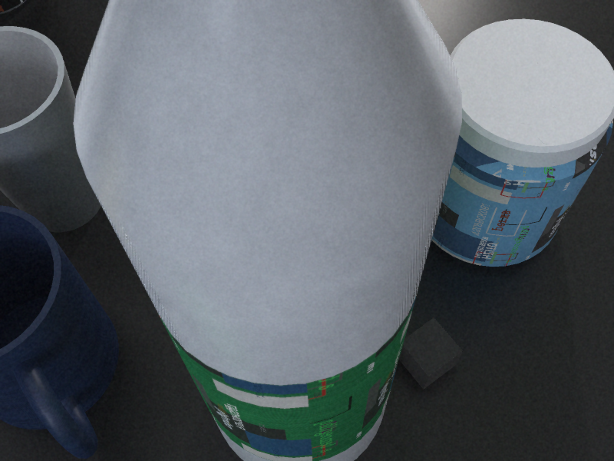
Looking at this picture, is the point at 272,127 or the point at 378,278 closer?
the point at 272,127

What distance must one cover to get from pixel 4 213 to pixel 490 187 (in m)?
0.21

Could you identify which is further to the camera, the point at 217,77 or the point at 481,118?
the point at 481,118

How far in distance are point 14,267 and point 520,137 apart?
248mm

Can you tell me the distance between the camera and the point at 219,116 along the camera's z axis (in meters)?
0.13

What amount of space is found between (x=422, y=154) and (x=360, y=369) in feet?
0.31

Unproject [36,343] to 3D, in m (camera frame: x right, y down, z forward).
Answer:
(-0.109, 0.046, 0.292)

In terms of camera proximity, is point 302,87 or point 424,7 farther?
point 424,7

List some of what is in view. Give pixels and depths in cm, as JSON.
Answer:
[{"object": "mug", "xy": [52, 339], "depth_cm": 30.1}, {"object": "jar", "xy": [522, 138], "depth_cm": 30.6}]

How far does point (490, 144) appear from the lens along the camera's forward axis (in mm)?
311

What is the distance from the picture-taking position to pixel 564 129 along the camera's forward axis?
1.011 feet

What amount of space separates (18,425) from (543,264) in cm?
28.6

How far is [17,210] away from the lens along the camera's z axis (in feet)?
1.03

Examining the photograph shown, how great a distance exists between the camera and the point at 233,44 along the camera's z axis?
0.391 feet

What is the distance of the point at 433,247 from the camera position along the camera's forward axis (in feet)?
1.33

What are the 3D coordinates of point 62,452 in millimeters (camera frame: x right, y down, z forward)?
(-120, 109, 357)

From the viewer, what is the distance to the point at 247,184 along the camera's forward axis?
0.13 meters

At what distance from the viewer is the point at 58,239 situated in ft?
1.36
